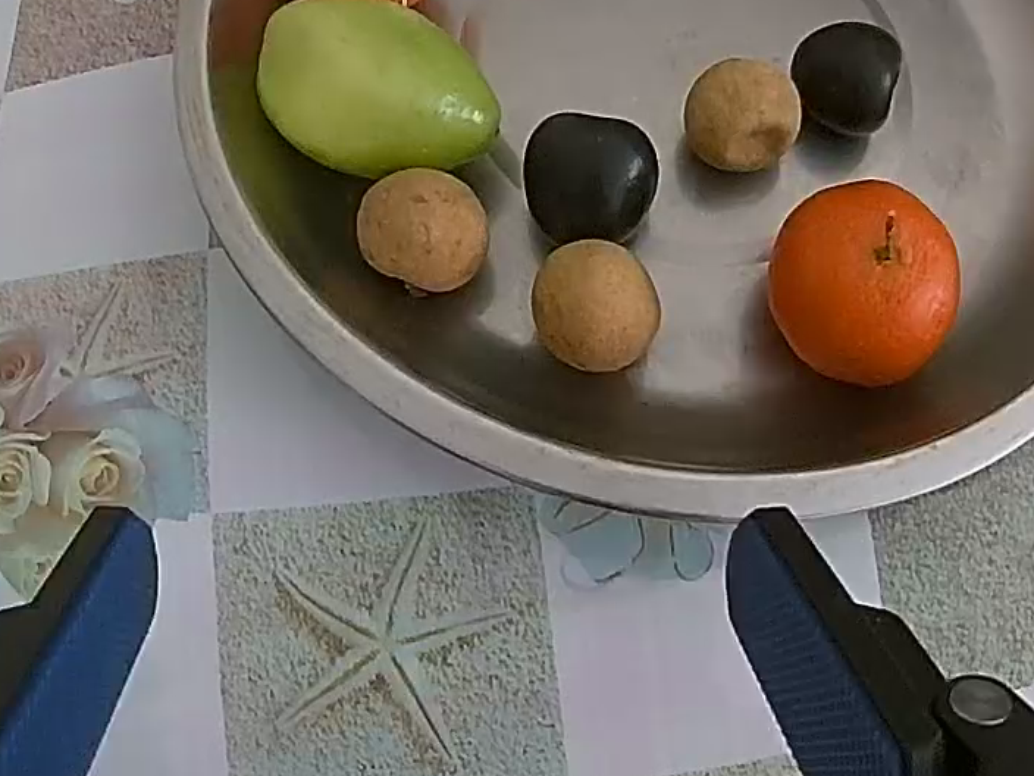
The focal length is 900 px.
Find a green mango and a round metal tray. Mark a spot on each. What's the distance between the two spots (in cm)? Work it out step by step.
Green mango: pixel (362, 78), depth ≈ 17.8 cm
Round metal tray: pixel (1030, 125), depth ≈ 18.5 cm
Gap in the image plane ≈ 16.2 cm
Depth gap = 18.5 - 17.8 = 0.7 cm
Straight-line distance = sqrt(gap in the image plane^2 + depth gap^2) = sqrt(16.2^2 + 0.7^2) = 16.2 cm
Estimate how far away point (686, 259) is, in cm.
18.8
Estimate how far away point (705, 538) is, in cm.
16.5
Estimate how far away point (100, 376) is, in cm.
19.3
